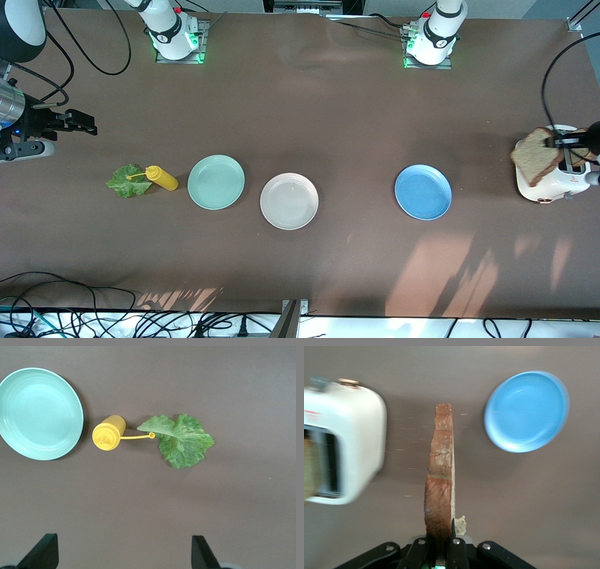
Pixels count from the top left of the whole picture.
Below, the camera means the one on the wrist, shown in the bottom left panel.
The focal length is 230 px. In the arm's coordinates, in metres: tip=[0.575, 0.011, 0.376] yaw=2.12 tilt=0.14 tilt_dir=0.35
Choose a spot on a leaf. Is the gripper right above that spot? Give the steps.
Leaf: at (181, 439)
Spot straight below the gripper: (140, 441)
Offset right in the image ~ 0.094 m
Offset up in the image ~ 0.007 m
Image right, in the arm's axes = (cos(yaw), sin(yaw)) = (cos(2.12), sin(2.12)) = (-0.522, 0.853)
Image up, in the arm's axes = (-sin(yaw), cos(yaw)) = (-0.853, -0.522)
Move = offset right * image right + offset up * image up = 0.094 * (-0.522, 0.853) + 0.007 * (-0.853, -0.522) = (-0.055, 0.077) m
Target = tip + move = (0.575, 0.011) + (-0.055, 0.077) = (0.520, 0.088) m
Length of the move = sqrt((-0.055)**2 + 0.077**2) = 0.095 m
Lined up (within 0.02 m)? 0.095 >= 0.02, so no
